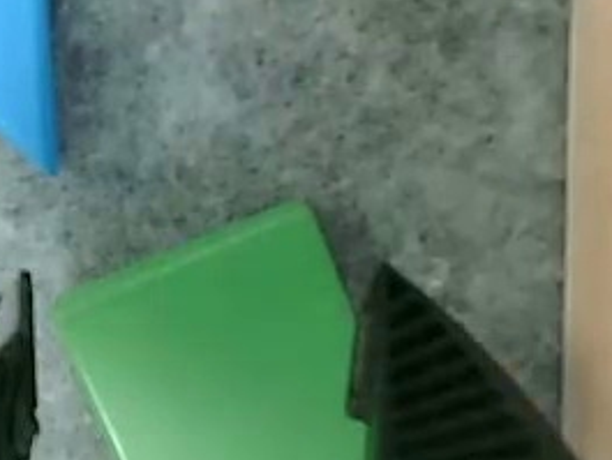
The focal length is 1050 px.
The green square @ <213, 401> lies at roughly 12.5 cm from the camera.
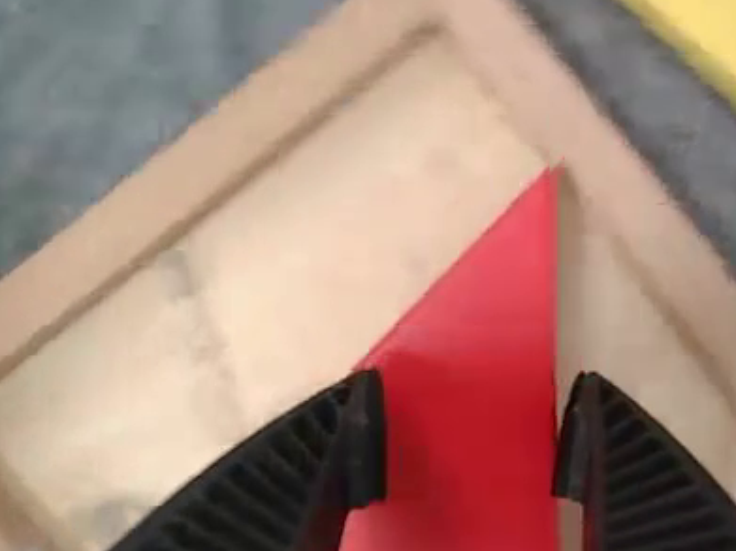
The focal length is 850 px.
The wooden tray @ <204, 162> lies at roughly 13.8 cm from the camera.
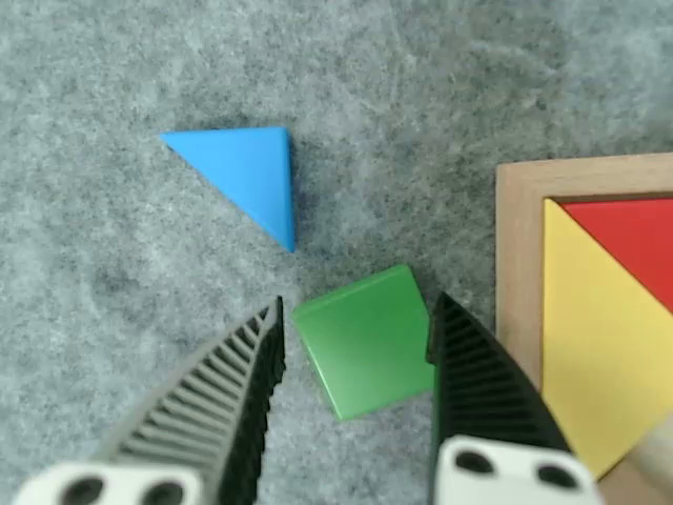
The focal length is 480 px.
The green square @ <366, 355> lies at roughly 12.4 cm from the camera.
